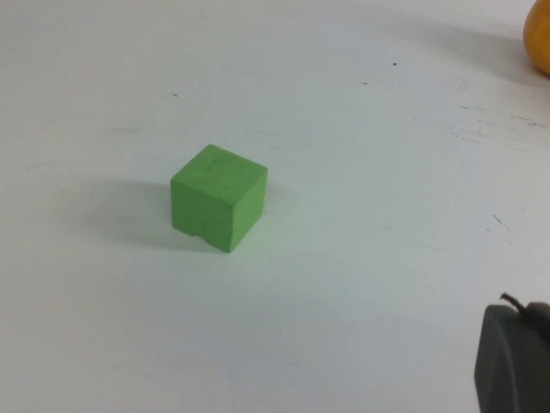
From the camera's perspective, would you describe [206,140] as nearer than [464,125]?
Yes

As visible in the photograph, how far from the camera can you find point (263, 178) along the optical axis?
268 millimetres

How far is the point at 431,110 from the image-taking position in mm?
391

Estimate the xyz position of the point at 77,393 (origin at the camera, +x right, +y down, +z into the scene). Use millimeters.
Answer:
(-75, 72, 208)

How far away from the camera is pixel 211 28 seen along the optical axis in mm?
437

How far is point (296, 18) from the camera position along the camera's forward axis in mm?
471

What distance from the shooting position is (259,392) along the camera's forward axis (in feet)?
0.71

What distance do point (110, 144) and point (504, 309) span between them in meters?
0.26

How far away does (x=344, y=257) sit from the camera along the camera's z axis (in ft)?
0.90

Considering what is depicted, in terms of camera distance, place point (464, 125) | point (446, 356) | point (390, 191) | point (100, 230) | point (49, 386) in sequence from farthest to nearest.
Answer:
point (464, 125), point (390, 191), point (100, 230), point (446, 356), point (49, 386)

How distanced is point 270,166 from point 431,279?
4.58 inches

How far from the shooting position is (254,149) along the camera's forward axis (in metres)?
0.33

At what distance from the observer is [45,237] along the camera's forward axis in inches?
10.27

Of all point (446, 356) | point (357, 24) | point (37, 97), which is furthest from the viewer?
point (357, 24)

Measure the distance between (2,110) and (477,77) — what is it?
1.165ft

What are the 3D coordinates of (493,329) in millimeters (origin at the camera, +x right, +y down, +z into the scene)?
(44, 25, 103)

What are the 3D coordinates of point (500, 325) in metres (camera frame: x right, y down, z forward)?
(0.044, 0.024, 0.101)

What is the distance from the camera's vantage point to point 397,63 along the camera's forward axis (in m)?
0.44

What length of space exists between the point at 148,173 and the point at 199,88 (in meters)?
0.10

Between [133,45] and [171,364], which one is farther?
[133,45]

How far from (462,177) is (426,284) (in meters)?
0.10

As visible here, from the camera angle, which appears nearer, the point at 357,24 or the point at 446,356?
the point at 446,356

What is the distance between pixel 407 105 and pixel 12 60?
0.28 meters
